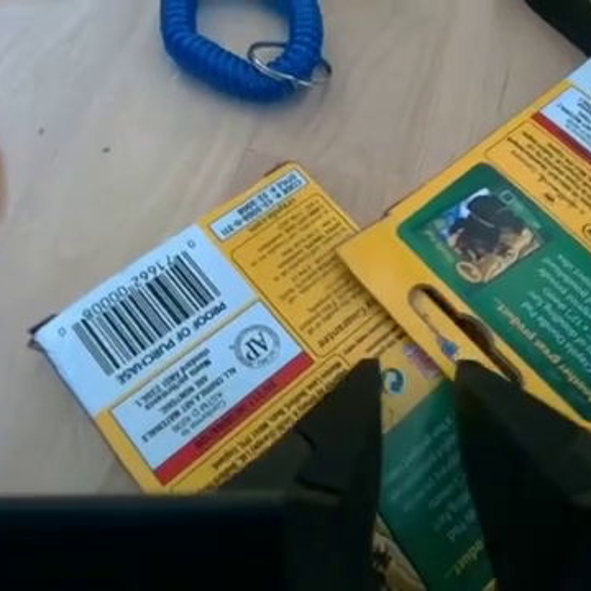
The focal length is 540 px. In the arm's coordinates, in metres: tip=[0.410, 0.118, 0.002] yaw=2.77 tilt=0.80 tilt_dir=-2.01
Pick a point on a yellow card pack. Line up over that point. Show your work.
Yellow card pack: pixel (421, 468)
Going straight down, the gripper lands at: (423, 386)
Error right in the picture ~ -0.001 m
Error up in the picture ~ -0.017 m
Picture right, in the arm's axes = (cos(yaw), sin(yaw)) = (cos(2.77), sin(2.77)) = (-0.932, 0.363)
Picture up, in the arm's axes = (-sin(yaw), cos(yaw)) = (-0.363, -0.932)
Move = error right * picture right + error up * picture up = -0.001 * (-0.932, 0.363) + (-0.017) * (-0.363, -0.932) = (0.007, 0.015) m
New position = tip + move = (0.410, 0.118) + (0.007, 0.015) = (0.417, 0.133) m
Length of the move = sqrt(0.007**2 + 0.015**2) = 0.017 m
Lined up to begin with (within 0.02 m)? 0.017 < 0.02, so yes
